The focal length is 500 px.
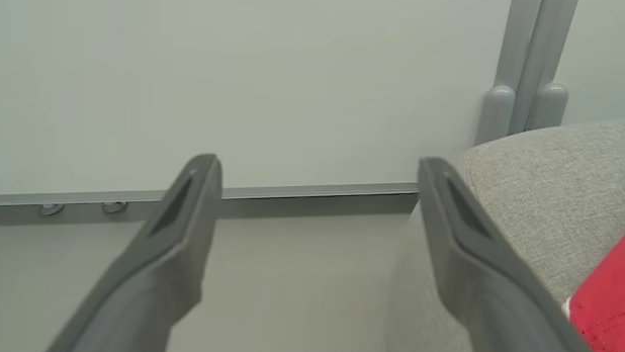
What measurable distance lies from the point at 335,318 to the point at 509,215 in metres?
0.37

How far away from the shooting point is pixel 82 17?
54.6 cm

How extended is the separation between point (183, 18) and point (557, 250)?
0.45 m

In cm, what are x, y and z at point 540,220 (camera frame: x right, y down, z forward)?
(13.5, 2.6, 29.9)

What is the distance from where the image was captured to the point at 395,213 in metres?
0.78

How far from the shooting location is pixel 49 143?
0.65 m

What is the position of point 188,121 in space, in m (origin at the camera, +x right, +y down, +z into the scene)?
(-0.161, -0.070, 0.641)

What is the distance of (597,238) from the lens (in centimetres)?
27.7

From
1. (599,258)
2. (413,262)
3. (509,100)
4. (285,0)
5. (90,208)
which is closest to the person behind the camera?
(599,258)

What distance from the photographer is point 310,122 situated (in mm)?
648

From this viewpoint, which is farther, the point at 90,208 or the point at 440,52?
the point at 90,208

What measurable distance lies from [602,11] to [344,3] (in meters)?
0.30

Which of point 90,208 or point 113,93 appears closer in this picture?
point 113,93

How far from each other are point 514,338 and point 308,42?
1.765 ft

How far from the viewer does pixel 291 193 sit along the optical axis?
72.4 cm

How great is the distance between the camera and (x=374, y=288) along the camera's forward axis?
2.197ft

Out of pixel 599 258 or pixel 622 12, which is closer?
pixel 599 258

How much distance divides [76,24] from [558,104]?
1.959 feet

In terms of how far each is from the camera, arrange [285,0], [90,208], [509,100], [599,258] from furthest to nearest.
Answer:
[90,208]
[509,100]
[285,0]
[599,258]

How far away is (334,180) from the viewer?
713 mm

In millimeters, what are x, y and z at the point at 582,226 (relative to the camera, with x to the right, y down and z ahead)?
(152, 28, 286)

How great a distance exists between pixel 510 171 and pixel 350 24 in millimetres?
297

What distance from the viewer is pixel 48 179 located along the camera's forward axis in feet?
2.27
